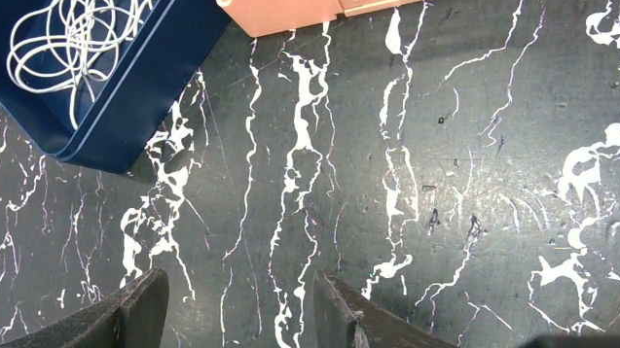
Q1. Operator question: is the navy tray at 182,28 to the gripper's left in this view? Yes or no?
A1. yes

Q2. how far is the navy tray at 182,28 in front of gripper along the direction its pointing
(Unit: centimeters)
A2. around 19.5 cm

